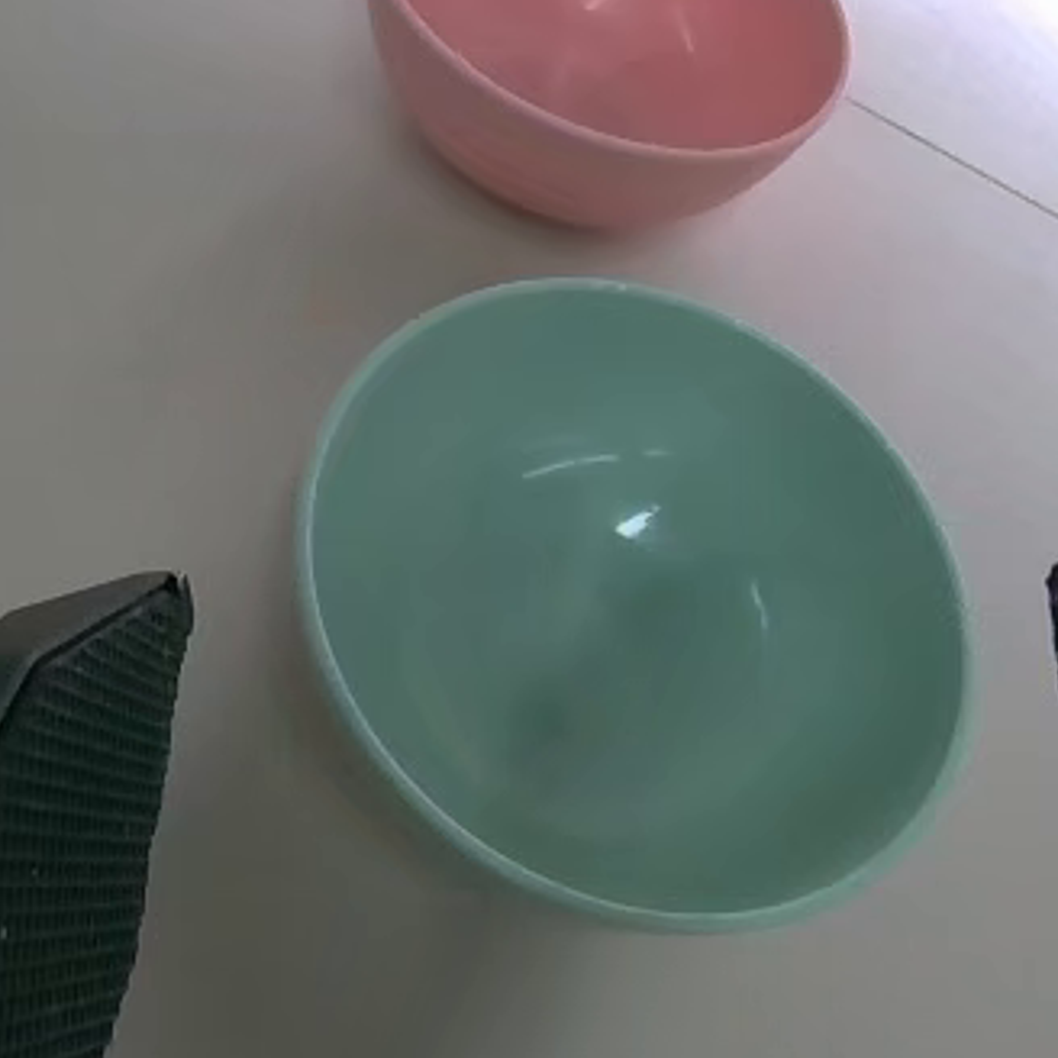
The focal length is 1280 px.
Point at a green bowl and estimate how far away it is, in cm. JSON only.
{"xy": [627, 601], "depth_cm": 26.2}
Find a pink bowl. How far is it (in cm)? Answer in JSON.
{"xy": [604, 11], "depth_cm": 36.5}
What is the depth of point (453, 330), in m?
0.241
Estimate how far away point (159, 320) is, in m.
0.282
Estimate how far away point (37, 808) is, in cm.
7.3
